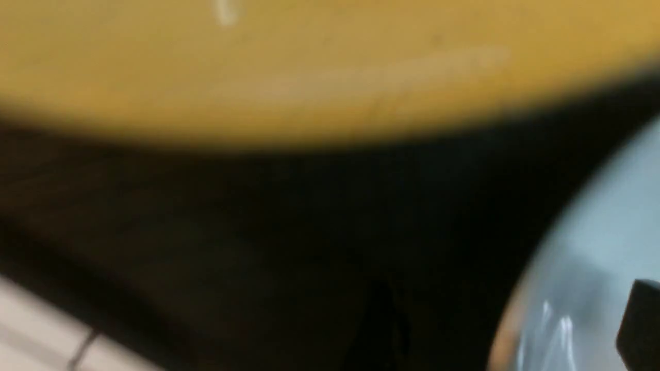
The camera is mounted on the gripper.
the point at [584, 330] distance from lens (centimetres): 14
the point at [39, 190] range from camera (centimetres): 15
depth to the point at [211, 116] (centimetres): 14
distance from camera to the point at [320, 277] (centimetres): 15
the point at [557, 123] depth (centimetres): 13
the point at [409, 143] depth (centimetres): 14
depth reading for the point at [592, 174] (centimetres): 14
est. distance the point at [584, 330] to the point at [211, 116] (centimetres): 13
